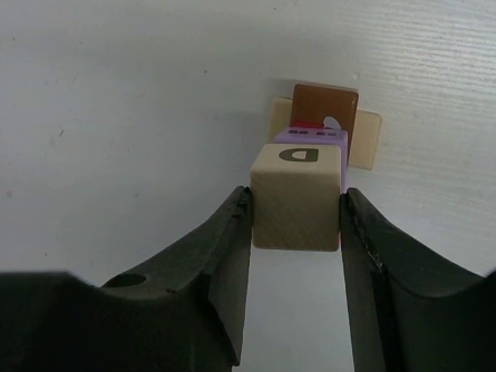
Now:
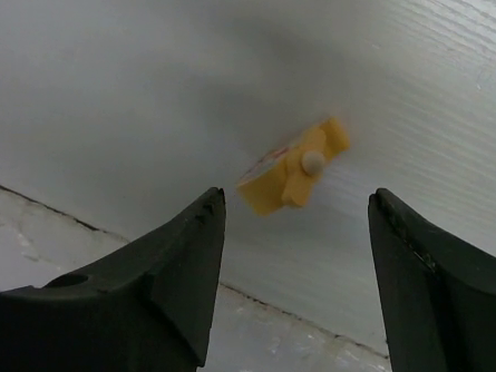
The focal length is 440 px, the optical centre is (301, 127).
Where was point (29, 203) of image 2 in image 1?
out of view
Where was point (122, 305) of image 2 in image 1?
on the gripper
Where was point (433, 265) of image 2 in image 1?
on the gripper
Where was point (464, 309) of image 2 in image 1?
on the gripper
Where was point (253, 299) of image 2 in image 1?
out of view
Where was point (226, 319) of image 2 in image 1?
out of view
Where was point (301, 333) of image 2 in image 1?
out of view
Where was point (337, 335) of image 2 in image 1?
out of view
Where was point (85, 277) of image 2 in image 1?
on the gripper
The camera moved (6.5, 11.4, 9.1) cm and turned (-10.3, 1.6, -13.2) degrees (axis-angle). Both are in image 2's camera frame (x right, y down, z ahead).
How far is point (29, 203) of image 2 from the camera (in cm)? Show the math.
Same point in image 1: out of view, so can't triangulate
Estimated depth ~ 21.7 cm
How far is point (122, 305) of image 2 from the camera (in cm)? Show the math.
Same point in image 1: it moves with the camera, so can't triangulate
Estimated depth ~ 6.4 cm
